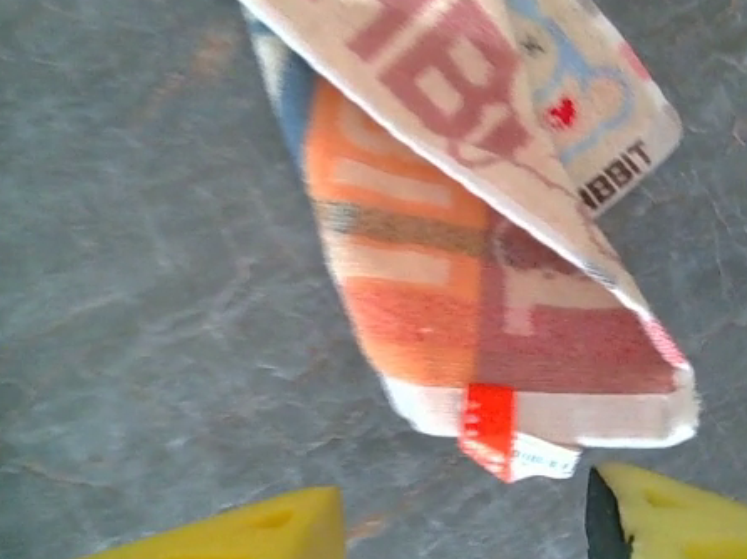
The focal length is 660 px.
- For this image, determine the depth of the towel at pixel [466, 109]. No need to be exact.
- 220 mm.
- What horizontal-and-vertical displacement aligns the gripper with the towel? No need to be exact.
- Right: 0 mm, then up: 21 mm.
